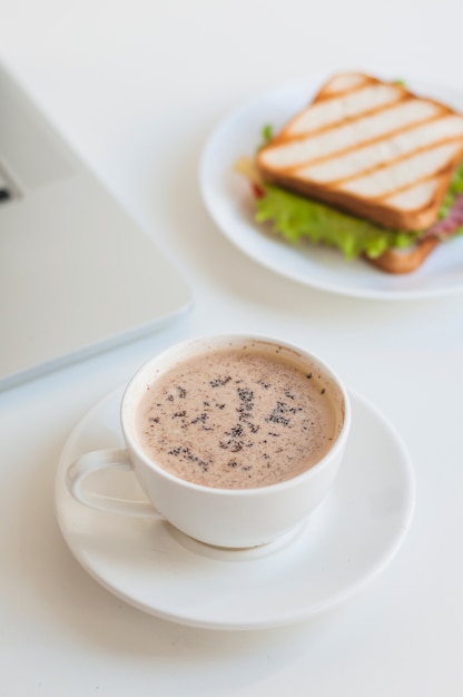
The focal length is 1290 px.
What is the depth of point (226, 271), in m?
0.74
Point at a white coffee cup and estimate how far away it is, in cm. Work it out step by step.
Position in the image: (203, 499)
Endpoints: (67, 479), (343, 450)
Apparent size = √((343 - 67)² + (479 - 450)²) = 278 px
True size ≈ 10.9 cm
Depth = focal length × true size / apparent size = 1290 × 10.9 / 278 = 50.6 cm
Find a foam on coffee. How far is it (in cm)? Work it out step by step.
Position in the image: (237, 418)
Endpoints: (137, 422), (337, 411)
Apparent size = √((337 - 137)² + (422 - 411)²) = 200 px
True size ≈ 8.3 cm
Depth = focal length × true size / apparent size = 1290 × 8.3 / 200 = 53.5 cm
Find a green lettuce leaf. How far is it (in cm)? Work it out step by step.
Position in the image: (325, 225)
Endpoints: (256, 204), (409, 245)
Apparent size = √((409 - 256)² + (245 - 204)²) = 158 px
True size ≈ 9.2 cm
Depth = focal length × true size / apparent size = 1290 × 9.2 / 158 = 75.1 cm
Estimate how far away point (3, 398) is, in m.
0.64
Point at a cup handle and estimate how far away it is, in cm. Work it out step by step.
Position in the image: (99, 499)
Endpoints: (75, 460), (157, 517)
Apparent size = √((157 - 75)² + (517 - 460)²) = 100 px
True size ≈ 4.0 cm
Depth = focal length × true size / apparent size = 1290 × 4.0 / 100 = 51.6 cm
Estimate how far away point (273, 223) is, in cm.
77.7
